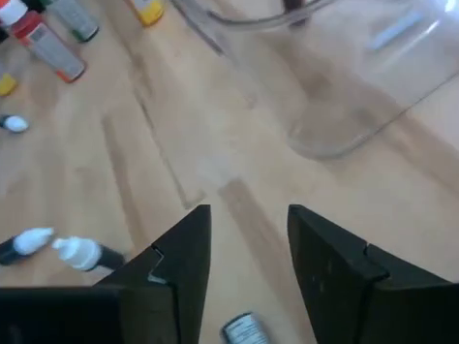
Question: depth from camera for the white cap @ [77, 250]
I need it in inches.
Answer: 7.2 inches

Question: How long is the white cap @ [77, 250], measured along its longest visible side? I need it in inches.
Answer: 1.1 inches

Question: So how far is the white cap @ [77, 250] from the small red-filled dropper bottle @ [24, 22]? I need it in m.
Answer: 0.271 metres

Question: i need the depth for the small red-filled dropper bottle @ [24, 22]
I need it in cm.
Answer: 32.2 centimetres

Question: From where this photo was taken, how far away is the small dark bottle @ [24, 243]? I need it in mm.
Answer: 241 millimetres

